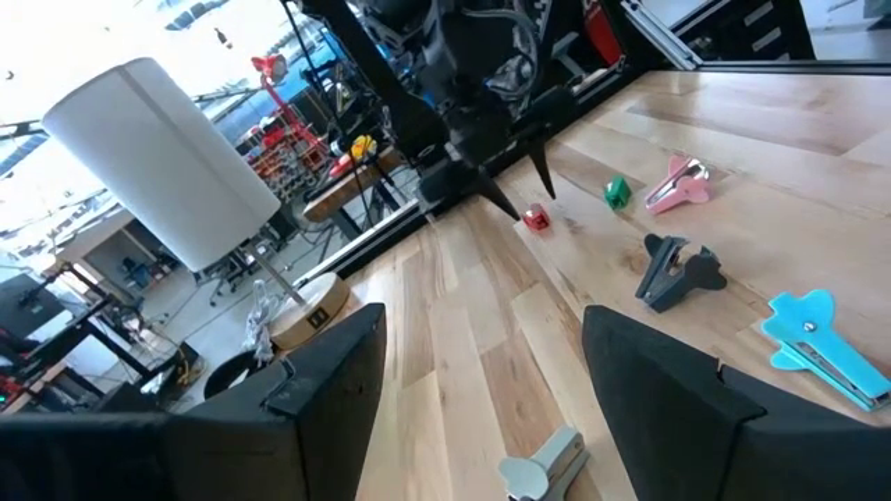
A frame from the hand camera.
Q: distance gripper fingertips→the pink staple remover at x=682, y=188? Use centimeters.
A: 33.9
